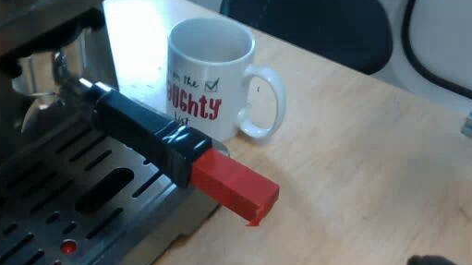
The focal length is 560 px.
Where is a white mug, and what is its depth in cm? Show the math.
Pixel: (211, 69)
Opposite edges: (226, 19), (226, 139)
Size in pixels = 139 - 19 = 120 px
Actual size ~ 11.5 cm
Depth = focal length * actual size / size in pixels = 560 * 11.5 / 120 = 53.7 cm
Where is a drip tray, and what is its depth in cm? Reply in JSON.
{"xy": [77, 211], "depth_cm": 40.7}
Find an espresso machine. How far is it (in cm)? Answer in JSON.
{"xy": [42, 214], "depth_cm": 40.0}
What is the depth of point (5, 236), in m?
0.384
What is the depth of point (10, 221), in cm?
39.3
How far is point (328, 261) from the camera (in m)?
0.462
